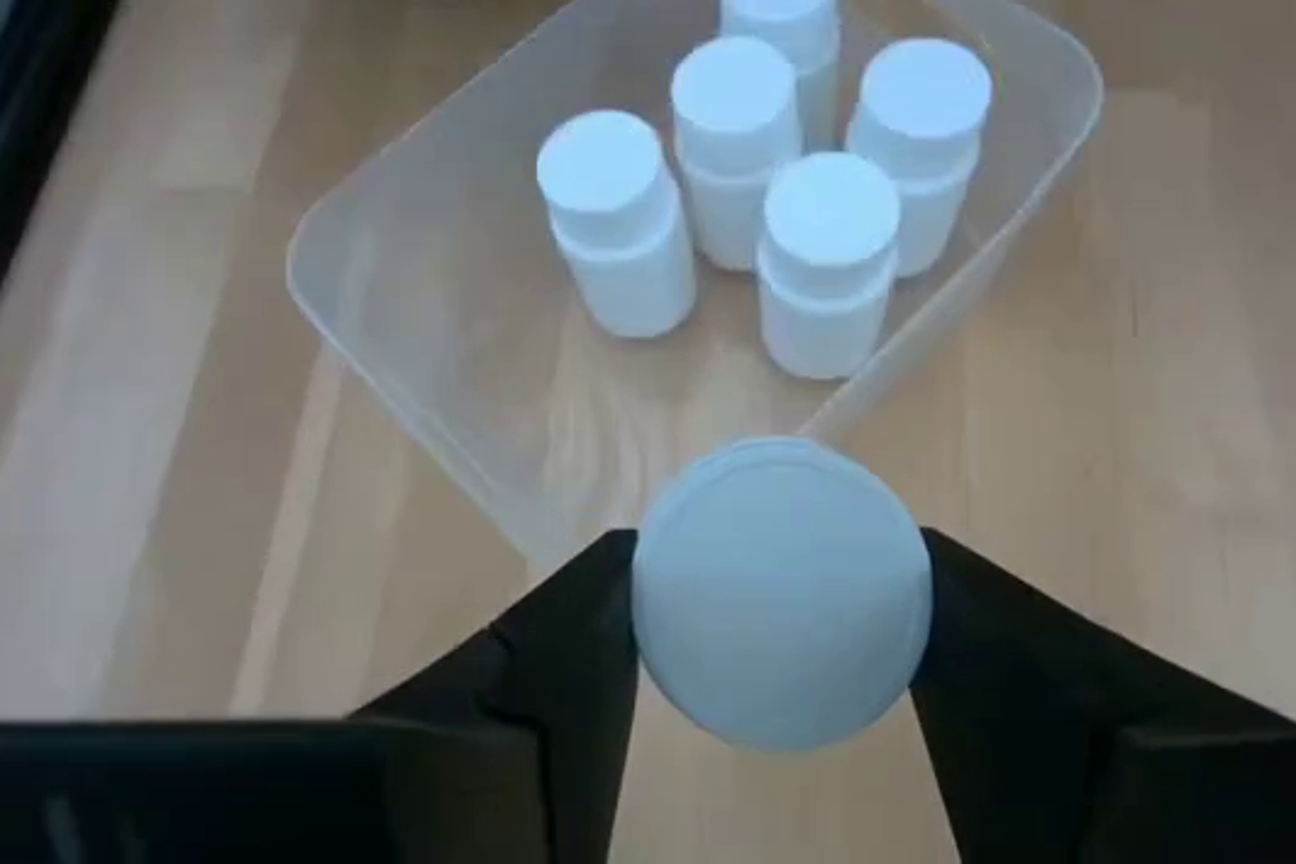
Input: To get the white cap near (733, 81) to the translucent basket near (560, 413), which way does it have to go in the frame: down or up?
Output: Down
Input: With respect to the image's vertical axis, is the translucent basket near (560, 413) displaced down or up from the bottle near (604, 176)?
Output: Down
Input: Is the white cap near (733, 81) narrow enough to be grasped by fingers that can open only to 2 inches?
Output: Yes
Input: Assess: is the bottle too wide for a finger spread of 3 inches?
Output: No
